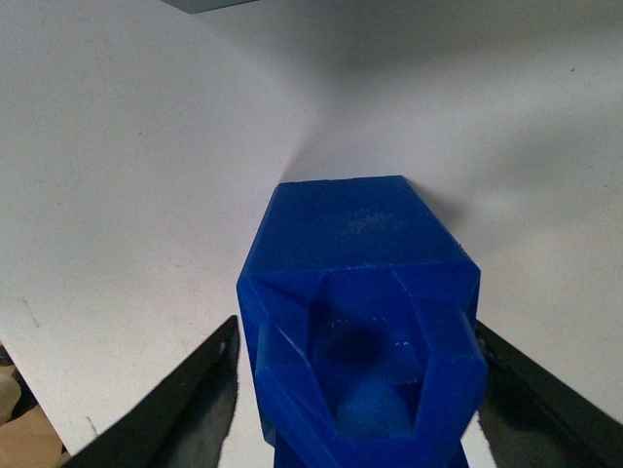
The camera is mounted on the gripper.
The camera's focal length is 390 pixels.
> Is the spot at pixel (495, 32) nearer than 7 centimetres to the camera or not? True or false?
False
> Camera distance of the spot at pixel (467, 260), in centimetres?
7.1 centimetres
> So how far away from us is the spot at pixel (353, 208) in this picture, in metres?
0.101 metres
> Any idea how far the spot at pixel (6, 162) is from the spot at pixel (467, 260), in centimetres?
14.7 centimetres
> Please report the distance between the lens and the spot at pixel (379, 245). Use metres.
0.079 metres
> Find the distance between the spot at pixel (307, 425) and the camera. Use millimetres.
61 millimetres
